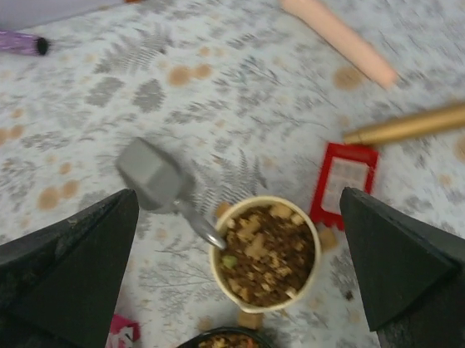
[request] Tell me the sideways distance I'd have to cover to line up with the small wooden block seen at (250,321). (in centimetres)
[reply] 1.2 to the right
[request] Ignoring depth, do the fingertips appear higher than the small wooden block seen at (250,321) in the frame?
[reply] yes
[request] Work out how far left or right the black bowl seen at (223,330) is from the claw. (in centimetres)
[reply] 1.8 to the left
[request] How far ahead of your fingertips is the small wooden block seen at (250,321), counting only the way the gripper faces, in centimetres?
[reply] 3.2
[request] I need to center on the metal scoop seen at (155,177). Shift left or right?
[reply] left
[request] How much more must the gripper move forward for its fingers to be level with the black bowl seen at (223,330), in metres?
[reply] 0.019
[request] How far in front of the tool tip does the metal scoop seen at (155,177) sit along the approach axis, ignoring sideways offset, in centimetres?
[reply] 22.7
